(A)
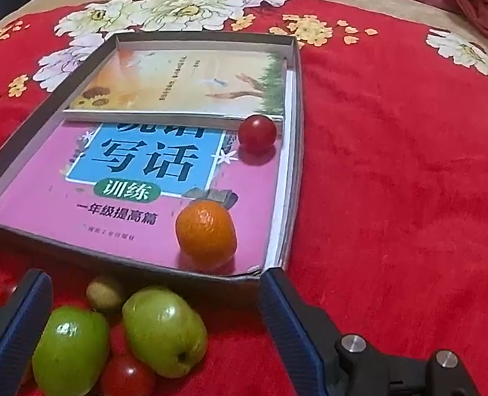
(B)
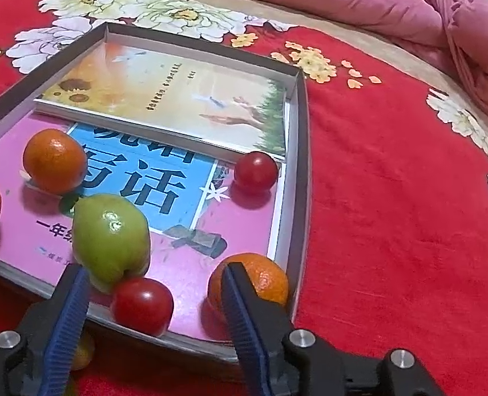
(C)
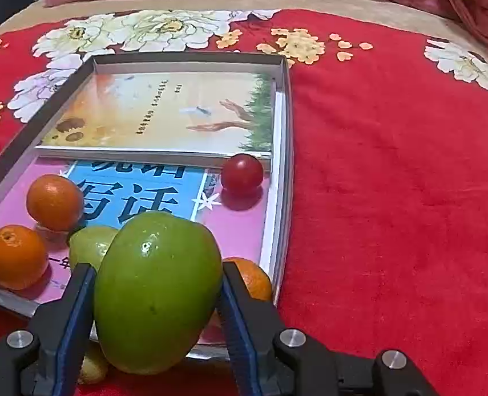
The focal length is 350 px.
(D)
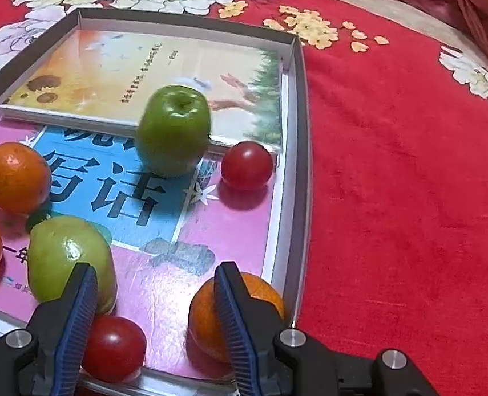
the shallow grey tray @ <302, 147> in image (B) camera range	26.1 centimeters
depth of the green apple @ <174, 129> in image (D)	16.2 centimeters
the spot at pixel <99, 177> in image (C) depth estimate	25.7 centimeters
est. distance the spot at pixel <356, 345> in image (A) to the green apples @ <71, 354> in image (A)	13.0 centimeters
